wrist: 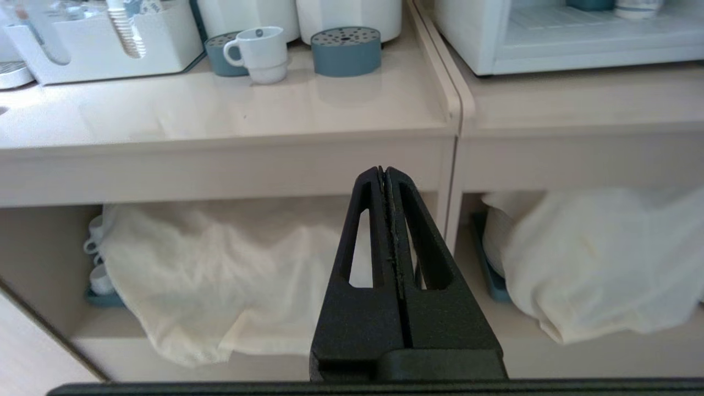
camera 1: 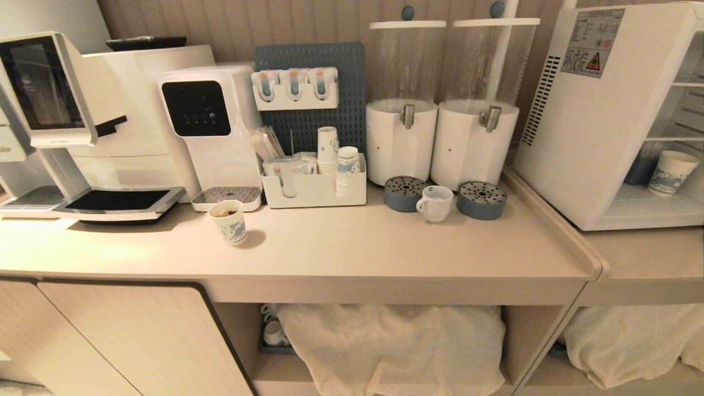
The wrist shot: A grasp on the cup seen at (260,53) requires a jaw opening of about 3.8 in.
